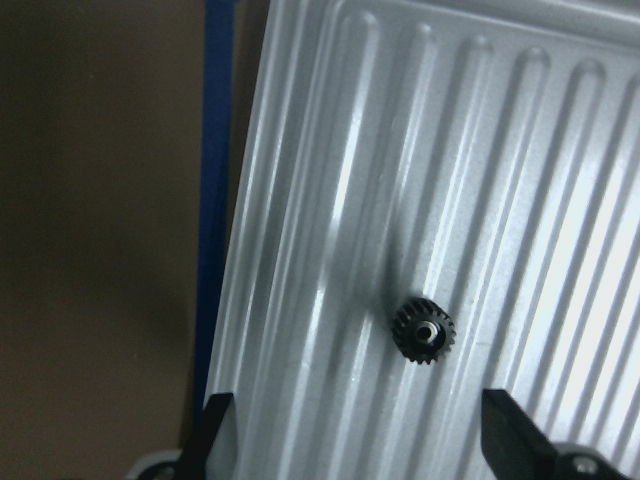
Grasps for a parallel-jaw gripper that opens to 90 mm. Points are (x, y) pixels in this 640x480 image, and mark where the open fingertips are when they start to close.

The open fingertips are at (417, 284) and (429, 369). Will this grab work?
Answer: Yes

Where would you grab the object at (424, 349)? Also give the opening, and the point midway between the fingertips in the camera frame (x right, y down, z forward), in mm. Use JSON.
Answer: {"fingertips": [[369, 354], [475, 300]], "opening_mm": 44, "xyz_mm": [38, 32, 173]}

